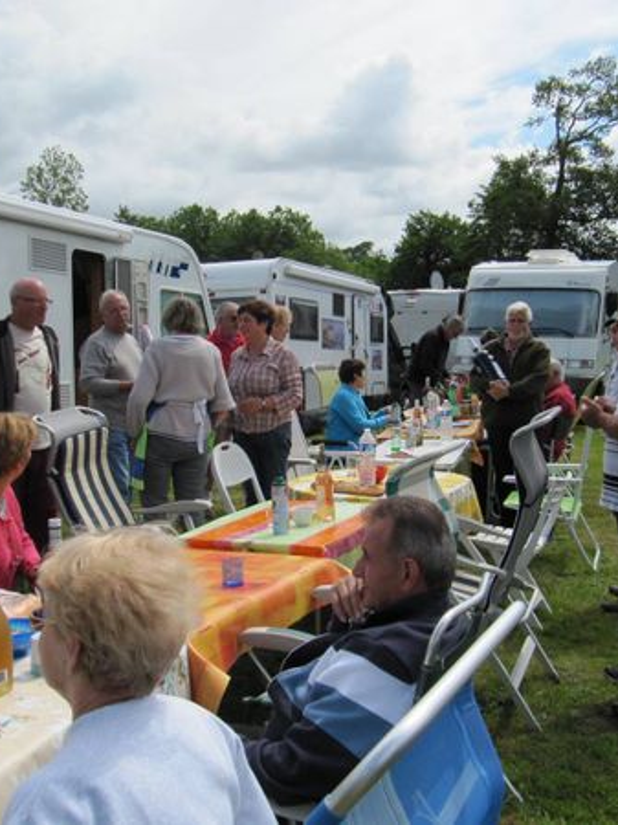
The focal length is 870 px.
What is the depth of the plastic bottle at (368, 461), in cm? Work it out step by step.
Edge pixels: (367, 428), (366, 487)
True size ≈ 32.8 cm
Size in the image = √((367 - 366)² + (487 - 428)²) = 59 px
Depth = focal length × true size / size in the image = 870 × 32.8 / 59 = 483.7 cm
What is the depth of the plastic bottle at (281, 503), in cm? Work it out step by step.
Edge pixels: (279, 478), (281, 535)
True size ≈ 24.8 cm
Size in the image = √((281 - 279)² + (535 - 478)²) = 57 px
Depth = focal length × true size / size in the image = 870 × 24.8 / 57 = 378.5 cm
